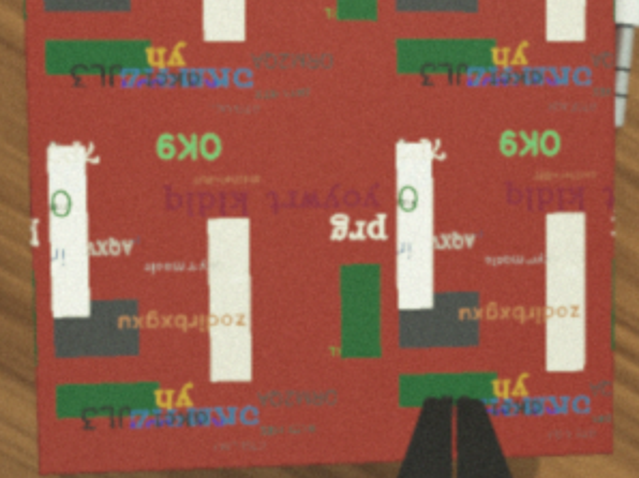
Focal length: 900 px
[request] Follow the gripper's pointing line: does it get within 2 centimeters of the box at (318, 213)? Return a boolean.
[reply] false
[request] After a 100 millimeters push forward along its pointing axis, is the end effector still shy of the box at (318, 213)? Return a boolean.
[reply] false
